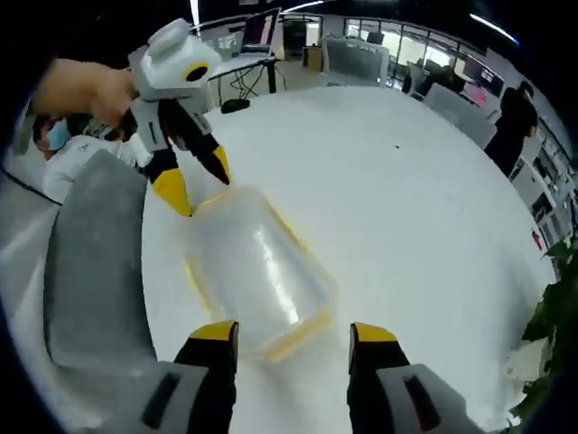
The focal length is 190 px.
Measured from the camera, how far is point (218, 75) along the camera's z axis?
0.48 m

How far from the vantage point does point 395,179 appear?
31.2cm

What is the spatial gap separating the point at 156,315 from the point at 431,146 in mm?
712

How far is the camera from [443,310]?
0.604ft

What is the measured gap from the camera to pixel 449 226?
25.2 centimetres

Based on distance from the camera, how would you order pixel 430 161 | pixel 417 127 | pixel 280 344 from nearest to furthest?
pixel 280 344 → pixel 430 161 → pixel 417 127

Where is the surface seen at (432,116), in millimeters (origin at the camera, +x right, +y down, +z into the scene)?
(590, -472, 515)

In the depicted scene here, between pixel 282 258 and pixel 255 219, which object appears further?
pixel 255 219

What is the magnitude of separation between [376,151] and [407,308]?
1.046 feet

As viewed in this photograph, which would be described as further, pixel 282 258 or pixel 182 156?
pixel 182 156

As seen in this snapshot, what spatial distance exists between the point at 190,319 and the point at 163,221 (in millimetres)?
188

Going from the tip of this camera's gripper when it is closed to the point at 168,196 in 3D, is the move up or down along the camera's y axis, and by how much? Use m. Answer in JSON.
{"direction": "up", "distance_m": 0.086}

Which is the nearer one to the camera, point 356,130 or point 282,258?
point 282,258

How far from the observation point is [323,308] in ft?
0.69

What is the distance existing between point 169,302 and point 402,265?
33.2 centimetres

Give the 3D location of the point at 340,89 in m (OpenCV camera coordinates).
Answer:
(0.206, -0.564, 0.595)

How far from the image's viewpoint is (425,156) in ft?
1.16

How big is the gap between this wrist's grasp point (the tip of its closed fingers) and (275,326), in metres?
0.10

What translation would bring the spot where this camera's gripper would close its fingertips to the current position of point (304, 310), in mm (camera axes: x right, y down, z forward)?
(6, 39, 82)

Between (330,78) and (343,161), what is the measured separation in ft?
3.77

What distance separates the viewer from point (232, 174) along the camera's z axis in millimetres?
337

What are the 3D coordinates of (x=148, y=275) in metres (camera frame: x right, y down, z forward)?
(-0.229, 0.074, 0.240)

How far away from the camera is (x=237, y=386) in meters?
0.16

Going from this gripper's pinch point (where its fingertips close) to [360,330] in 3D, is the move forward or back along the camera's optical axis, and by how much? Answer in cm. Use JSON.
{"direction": "back", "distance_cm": 3.5}

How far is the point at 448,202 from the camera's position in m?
0.28

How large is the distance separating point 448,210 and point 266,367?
0.40 m

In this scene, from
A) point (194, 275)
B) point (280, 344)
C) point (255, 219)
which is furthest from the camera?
point (255, 219)
